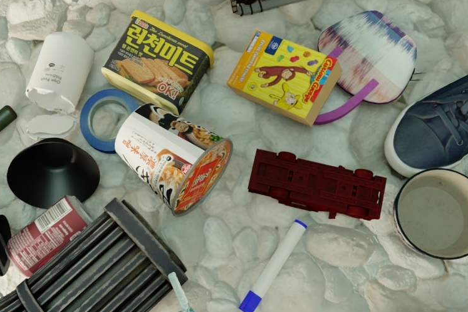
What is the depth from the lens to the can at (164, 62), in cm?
82.5
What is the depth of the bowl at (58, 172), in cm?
79.5
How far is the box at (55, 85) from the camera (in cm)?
82.5
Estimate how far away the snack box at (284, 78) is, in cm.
79.4
